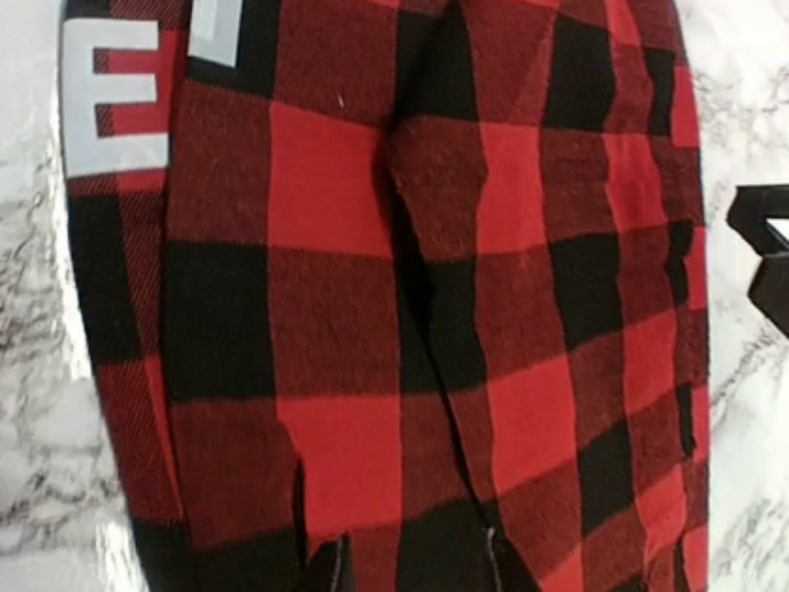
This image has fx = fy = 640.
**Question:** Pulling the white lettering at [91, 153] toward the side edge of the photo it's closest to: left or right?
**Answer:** Left

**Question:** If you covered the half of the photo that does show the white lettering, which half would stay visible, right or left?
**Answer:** Right

